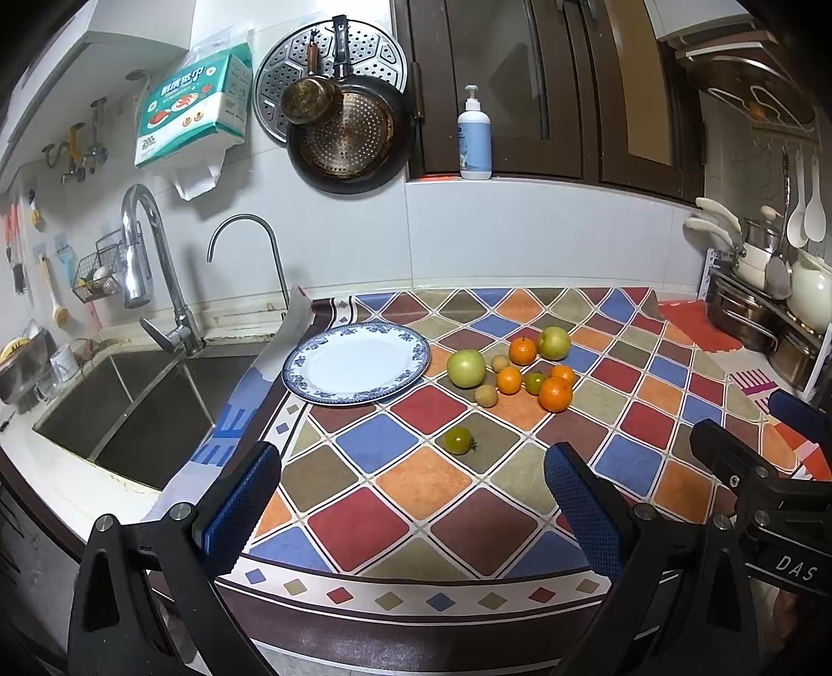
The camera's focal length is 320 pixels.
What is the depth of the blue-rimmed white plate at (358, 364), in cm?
46.6
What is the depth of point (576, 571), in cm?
18.4
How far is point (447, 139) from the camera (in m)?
0.52
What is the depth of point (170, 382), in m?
0.51
